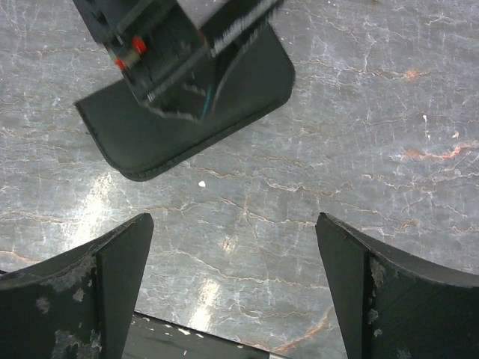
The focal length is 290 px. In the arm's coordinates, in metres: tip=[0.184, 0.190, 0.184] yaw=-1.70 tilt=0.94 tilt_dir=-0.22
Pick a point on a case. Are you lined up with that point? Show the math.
Case: pixel (247, 86)
Going straight down, the gripper lands at: (217, 210)
Offset right in the image: about 0.030 m
Offset up in the image: about 0.130 m
Image right, in the arm's axes = (cos(yaw), sin(yaw)) = (cos(-1.70), sin(-1.70)) = (-0.129, -0.992)
Image up, in the arm's axes = (-sin(yaw), cos(yaw)) = (0.992, -0.129)
Move = offset right * image right + offset up * image up = 0.030 * (-0.129, -0.992) + 0.130 * (0.992, -0.129) = (0.125, -0.047) m
Goal = tip + move = (0.184, 0.190) + (0.125, -0.047) = (0.309, 0.143) m
Distance to move = sqrt(0.125^2 + (-0.047)^2) = 0.134 m
Lined up (within 0.02 m)? 0.134 >= 0.02, so no
